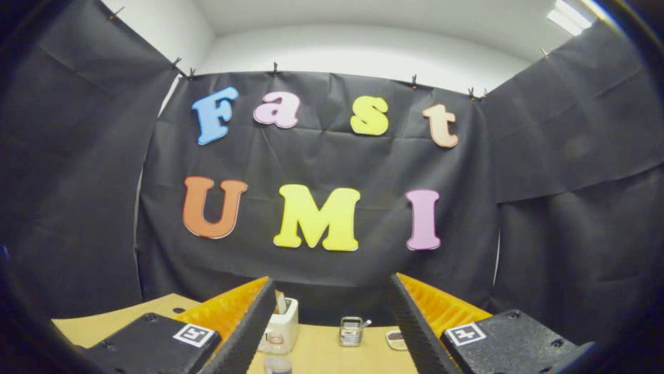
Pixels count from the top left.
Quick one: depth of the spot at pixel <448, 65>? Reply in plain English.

Somewhere near 158.2 cm.

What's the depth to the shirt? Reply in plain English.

The camera can't see the shirt from here.

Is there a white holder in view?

Yes

